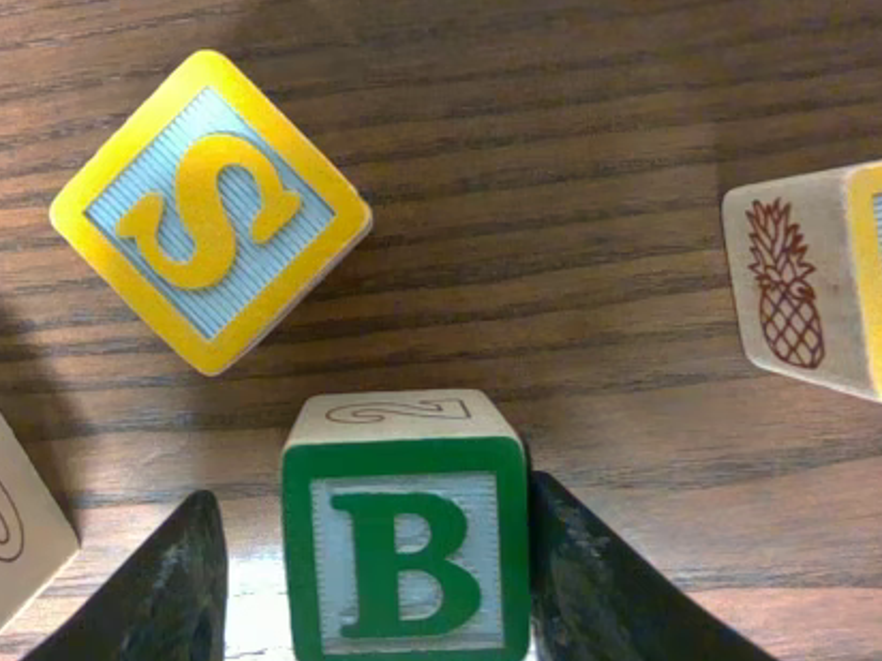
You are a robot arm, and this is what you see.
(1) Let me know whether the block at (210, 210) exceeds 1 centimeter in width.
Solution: Yes.
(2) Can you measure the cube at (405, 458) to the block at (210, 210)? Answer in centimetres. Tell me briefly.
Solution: They're about 3.8 centimeters apart.
